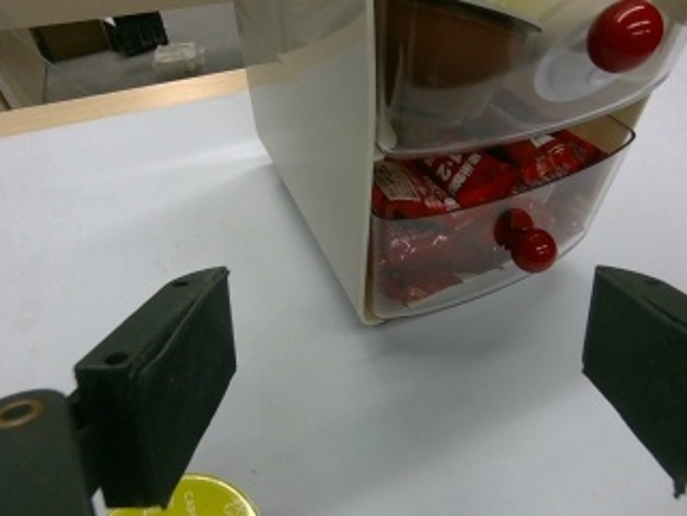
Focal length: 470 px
### Depth to the surface at (537, 67), please. Give it in cm.
The surface at (537, 67) sits about 12.6 centimetres away.

### Is the surface at (593, 89) more than 27 centimetres from where the picture was taken?
no

### How much extra depth does the surface at (374, 160) have over the surface at (520, 26), in cm?
2.5 centimetres farther.

### The red knob near (533, 250) or the surface at (157, 284), farther from camera?
The surface at (157, 284) lies farther out.

### i need the depth for the surface at (155, 72)
Give it in cm.
Maybe 187.9 centimetres.

### Could you estimate how far the surface at (677, 170) is from the camera, in cm?
It's roughly 29.8 centimetres from the lens.

